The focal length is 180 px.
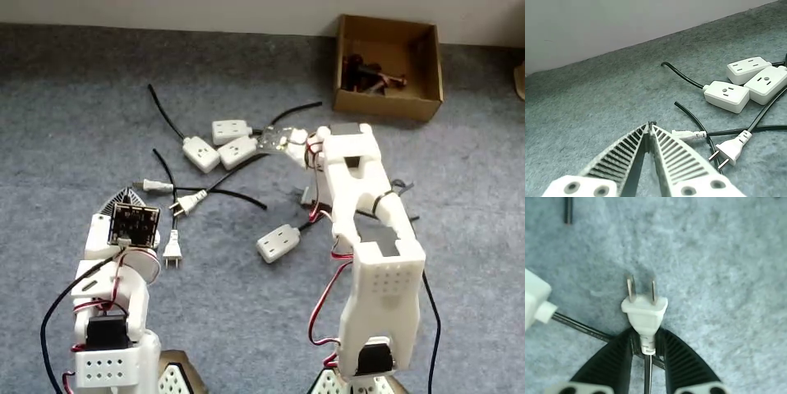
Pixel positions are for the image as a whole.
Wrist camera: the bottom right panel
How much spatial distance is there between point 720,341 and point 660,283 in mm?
54

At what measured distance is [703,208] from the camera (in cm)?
8.7

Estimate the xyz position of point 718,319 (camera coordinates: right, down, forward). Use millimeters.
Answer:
(35, 14, 111)

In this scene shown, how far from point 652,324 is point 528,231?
78mm

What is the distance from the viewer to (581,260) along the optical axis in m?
0.097

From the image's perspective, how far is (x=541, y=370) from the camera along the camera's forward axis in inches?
5.02

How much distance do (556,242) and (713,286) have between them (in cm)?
8.5

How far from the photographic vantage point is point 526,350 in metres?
0.121

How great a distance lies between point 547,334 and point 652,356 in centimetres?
6.7

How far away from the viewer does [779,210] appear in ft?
0.287

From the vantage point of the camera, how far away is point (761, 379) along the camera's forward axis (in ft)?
0.430

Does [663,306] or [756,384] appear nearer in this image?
[663,306]

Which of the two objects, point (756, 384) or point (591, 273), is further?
point (756, 384)

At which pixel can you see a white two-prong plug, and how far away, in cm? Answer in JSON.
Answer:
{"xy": [644, 311], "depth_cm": 9.5}

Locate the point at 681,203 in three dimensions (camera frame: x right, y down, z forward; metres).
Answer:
(0.009, -0.043, 0.086)

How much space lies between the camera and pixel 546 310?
0.097m

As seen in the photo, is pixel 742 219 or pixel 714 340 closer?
pixel 742 219

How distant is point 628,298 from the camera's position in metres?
0.104
